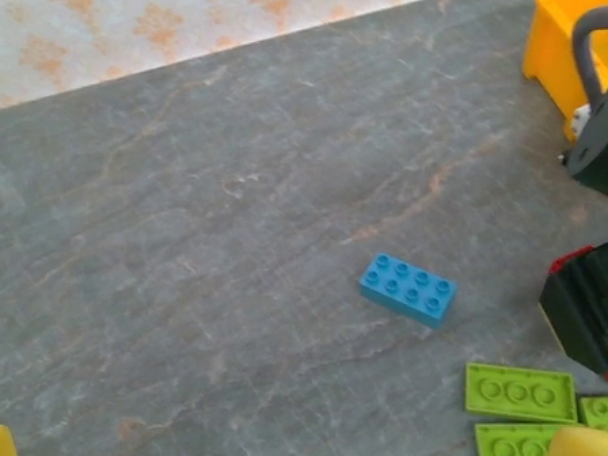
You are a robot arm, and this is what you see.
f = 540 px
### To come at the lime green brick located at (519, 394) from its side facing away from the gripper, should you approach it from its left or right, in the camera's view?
right

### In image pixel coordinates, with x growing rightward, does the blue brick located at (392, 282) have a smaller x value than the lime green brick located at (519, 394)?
yes

